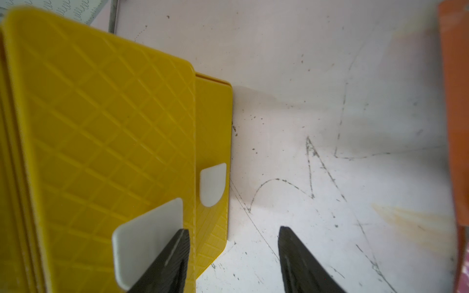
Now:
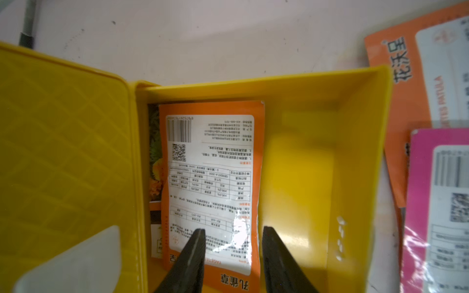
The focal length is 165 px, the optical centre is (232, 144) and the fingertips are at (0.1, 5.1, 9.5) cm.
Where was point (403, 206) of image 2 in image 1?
[466, 224]
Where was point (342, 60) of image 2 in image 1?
[402, 37]
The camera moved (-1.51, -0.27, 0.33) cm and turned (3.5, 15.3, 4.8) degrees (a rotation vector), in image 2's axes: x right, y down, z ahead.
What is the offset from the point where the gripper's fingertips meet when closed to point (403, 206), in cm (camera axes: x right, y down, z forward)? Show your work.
Match in image 1: (466, 224)
Lens distortion: small
Without the rotation = (466, 224) rotated by (-3.5, -15.3, -4.8) degrees = (376, 200)
Parallax in x = 376 - 403 = -27 px
Pixels from centre = 376 - 232 = 144 px
Depth = (focal length * move right - pixels from centre * move ahead) / parallax = (165 * (-1.51) - 144 * 0.33) / (-27) = (-249.15 - 47.52) / (-27) = -296.67 / (-27) = 11.0 cm
Right of the camera: about 11.5 cm
Down from the camera: about 3.9 cm
From the fingertips = (right, down, depth) - fingertips = (11.5, 3.9, 11.0) - (0.1, 5.1, 9.5) = (11.4, -1.2, 1.5) cm
Between the fingers? no
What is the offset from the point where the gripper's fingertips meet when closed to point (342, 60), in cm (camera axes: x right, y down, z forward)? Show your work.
Match in image 1: (402, 37)
Lens distortion: small
Without the rotation = (402, 37) rotated by (-3.5, -15.3, -4.8) degrees = (319, 59)
Parallax in x = 319 - 342 = -23 px
Pixels from centre = 319 - 232 = 87 px
Depth = (focal length * move right - pixels from centre * move ahead) / parallax = (165 * (-1.51) - 87 * 0.33) / (-23) = (-249.15 - 28.71) / (-23) = -277.86 / (-23) = 12.1 cm
Right of the camera: about 8.2 cm
Down from the camera: about -5.7 cm
From the fingertips = (right, down, depth) - fingertips = (8.2, -5.7, 12.1) - (0.1, 5.1, 9.5) = (8.1, -10.8, 2.6) cm
Between the fingers? no
